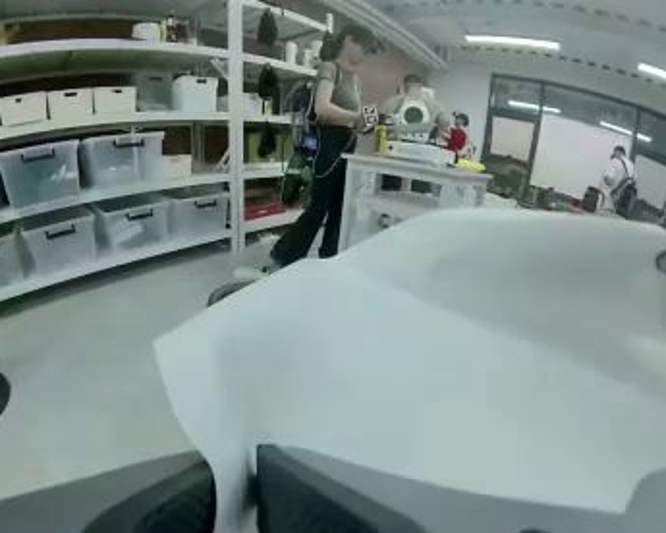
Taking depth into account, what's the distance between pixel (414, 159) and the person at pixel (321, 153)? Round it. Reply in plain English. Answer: Approximately 0.5 m.
